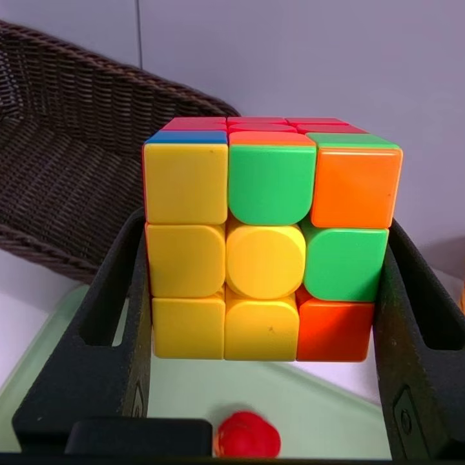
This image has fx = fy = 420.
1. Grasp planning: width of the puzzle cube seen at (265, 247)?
about 2.0 cm
